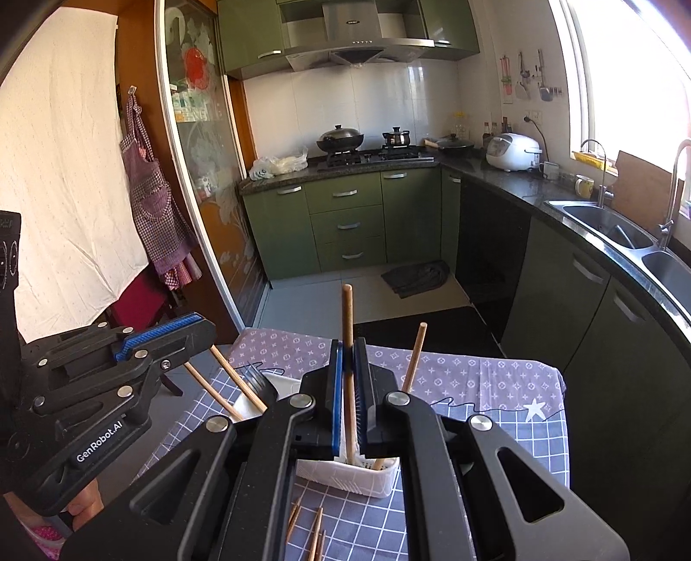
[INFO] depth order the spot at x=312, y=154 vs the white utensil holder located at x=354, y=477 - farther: The spot at x=312, y=154.
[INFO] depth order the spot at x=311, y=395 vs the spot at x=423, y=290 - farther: The spot at x=423, y=290.
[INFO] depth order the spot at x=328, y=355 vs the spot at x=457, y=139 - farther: The spot at x=457, y=139.
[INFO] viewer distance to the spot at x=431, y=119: 5.8 ft.
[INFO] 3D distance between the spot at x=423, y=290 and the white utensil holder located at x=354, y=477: 5.4 ft.
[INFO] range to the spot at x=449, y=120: 5.7 ft.
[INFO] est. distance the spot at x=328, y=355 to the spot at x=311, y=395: 1.2 ft.
